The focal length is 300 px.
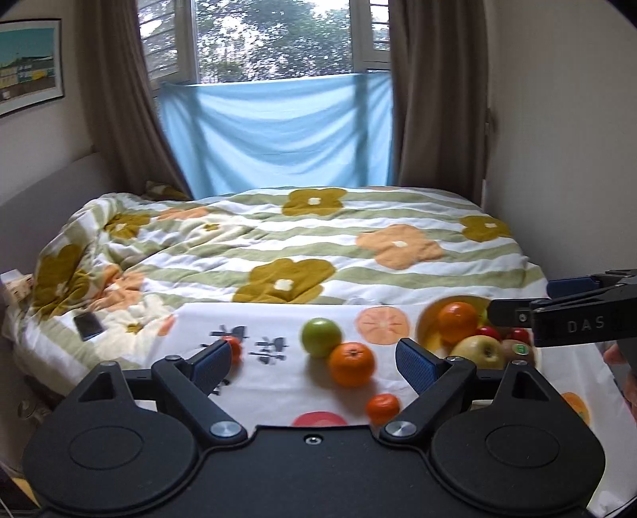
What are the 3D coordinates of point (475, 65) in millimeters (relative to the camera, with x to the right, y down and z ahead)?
(820, -1068, 1050)

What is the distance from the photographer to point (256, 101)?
1398 millimetres

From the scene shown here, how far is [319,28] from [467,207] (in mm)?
1211

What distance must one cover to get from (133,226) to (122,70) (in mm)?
943

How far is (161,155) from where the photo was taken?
57.39 inches

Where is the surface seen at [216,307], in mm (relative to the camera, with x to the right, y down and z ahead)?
(-167, 54, 493)

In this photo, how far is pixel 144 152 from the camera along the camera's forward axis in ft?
4.724

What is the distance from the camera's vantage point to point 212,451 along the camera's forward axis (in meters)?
0.054

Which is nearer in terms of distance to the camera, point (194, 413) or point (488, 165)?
point (194, 413)

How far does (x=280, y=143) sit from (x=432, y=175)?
85.8cm

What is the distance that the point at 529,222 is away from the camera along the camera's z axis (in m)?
1.014

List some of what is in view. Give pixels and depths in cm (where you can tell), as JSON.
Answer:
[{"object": "window", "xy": [270, 36]}, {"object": "dark phone", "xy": [88, 325], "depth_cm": 72.0}, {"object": "green apple", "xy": [320, 337], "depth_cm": 37.3}, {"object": "light blue sheet", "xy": [278, 127], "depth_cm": 148.5}]

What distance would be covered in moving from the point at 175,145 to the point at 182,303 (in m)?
1.195

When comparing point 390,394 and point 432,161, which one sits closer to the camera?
point 390,394

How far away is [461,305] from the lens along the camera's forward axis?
0.377 m

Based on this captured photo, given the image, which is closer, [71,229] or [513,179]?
[71,229]

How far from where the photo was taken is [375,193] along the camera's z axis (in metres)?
1.283

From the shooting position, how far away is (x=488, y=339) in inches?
12.12
